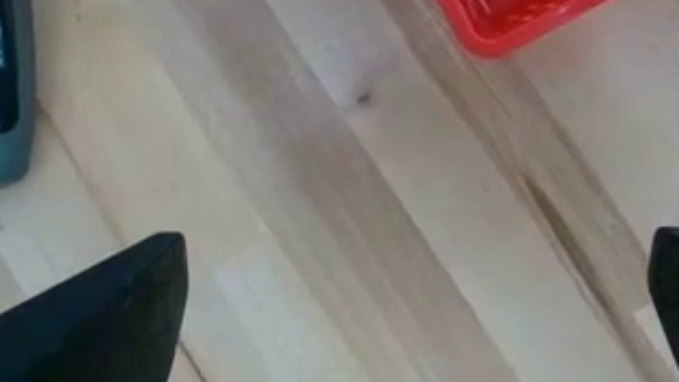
Is the surface at (205, 91) or the surface at (162, 270) the nearer one?
=> The surface at (162, 270) is the nearer one.
what's the real distance the surface at (535, 359) to the surface at (205, 91)
=> Close to 14.5 cm.
How far does the surface at (535, 359) lie from the point of view of this shot?
=> About 23.7 cm from the camera.
